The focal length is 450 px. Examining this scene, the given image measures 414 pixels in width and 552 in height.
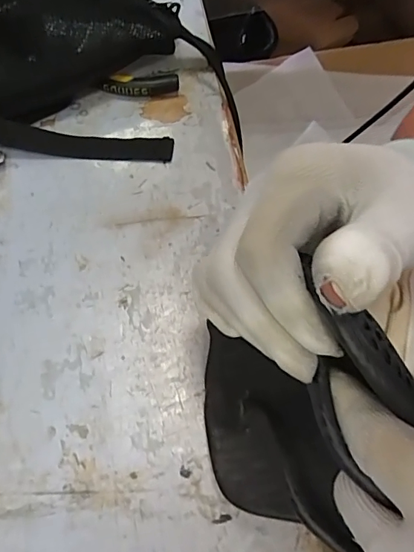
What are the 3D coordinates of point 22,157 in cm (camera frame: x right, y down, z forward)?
(-16.0, -10.3, 36.0)

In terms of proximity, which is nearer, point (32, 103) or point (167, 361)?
point (167, 361)

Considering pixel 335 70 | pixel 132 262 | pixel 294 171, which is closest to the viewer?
pixel 294 171

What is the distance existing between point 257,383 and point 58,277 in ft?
0.503

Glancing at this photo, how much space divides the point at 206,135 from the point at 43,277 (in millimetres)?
184

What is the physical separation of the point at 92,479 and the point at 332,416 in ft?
0.477

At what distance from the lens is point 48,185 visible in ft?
1.149

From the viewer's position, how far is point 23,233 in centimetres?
32.7

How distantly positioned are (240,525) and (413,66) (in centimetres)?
88.0

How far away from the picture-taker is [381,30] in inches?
44.42

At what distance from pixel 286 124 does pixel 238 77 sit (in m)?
0.177

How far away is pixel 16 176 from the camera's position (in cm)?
35.0

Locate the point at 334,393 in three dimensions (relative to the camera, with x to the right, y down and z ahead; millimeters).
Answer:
(48, 45, 198)

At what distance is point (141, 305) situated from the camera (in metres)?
0.310

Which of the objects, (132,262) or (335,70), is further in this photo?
(335,70)

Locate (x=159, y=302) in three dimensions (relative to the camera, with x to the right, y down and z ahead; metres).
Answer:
(-0.035, 0.016, 0.312)

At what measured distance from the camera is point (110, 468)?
10.43 inches

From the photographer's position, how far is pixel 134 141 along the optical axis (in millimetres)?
374

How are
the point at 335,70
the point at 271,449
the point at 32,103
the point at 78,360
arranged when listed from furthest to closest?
the point at 335,70
the point at 32,103
the point at 78,360
the point at 271,449

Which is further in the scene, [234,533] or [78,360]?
[78,360]

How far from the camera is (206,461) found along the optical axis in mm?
273

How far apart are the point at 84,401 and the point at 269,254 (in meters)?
0.165

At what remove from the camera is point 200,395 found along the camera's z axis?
28.9cm
